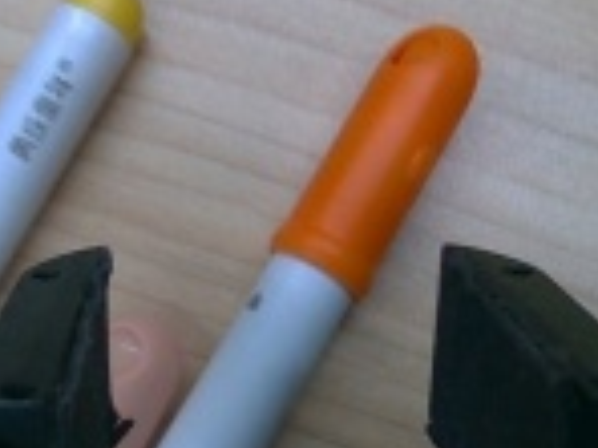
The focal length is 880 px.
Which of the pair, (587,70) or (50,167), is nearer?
(50,167)

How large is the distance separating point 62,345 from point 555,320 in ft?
0.152

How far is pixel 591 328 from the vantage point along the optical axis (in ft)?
0.275

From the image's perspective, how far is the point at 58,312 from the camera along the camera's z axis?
0.277 ft

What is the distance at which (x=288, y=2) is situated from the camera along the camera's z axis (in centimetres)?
16.2

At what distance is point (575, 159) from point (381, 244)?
0.041 metres

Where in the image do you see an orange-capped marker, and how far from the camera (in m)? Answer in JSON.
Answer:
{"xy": [369, 175], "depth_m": 0.139}

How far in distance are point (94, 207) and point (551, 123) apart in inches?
3.18

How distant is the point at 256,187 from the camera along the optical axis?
15.3 cm

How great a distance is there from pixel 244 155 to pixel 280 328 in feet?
0.117

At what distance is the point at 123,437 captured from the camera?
130mm

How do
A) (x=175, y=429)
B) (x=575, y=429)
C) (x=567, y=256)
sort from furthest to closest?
(x=567, y=256), (x=175, y=429), (x=575, y=429)

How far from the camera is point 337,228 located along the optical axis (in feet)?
0.448

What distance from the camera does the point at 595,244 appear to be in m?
0.154

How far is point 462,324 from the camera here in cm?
9.7

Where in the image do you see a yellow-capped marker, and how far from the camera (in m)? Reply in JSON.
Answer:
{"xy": [22, 151], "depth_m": 0.137}

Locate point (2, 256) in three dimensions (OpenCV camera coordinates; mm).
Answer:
(-48, 5, 138)

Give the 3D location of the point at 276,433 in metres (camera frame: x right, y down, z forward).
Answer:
(-0.004, 0.033, 0.136)

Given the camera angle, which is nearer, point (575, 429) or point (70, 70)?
point (575, 429)
